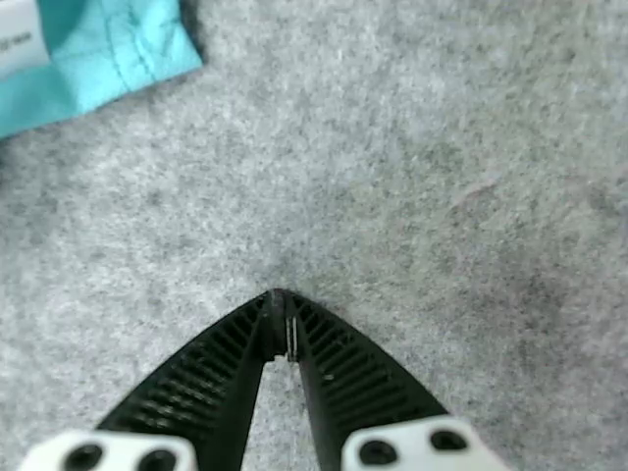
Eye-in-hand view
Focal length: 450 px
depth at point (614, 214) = 4.6 inches
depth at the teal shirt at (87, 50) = 4.0 inches
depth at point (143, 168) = 4.5 inches
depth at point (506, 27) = 4.3 inches
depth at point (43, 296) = 4.8 inches
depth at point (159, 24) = 4.0 inches
